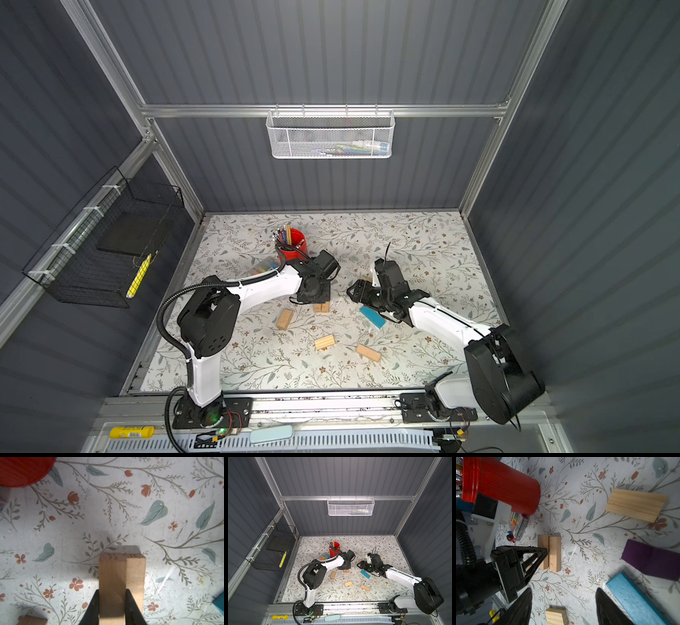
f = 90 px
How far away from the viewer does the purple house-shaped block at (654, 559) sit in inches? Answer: 4.0 in
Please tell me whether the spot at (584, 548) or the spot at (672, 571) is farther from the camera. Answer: the spot at (584, 548)
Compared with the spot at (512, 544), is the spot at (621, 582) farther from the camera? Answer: no
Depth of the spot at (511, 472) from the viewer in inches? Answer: 8.2 in
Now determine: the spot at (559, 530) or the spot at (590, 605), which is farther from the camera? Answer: the spot at (559, 530)
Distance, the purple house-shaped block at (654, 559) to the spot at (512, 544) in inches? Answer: 17.3 in
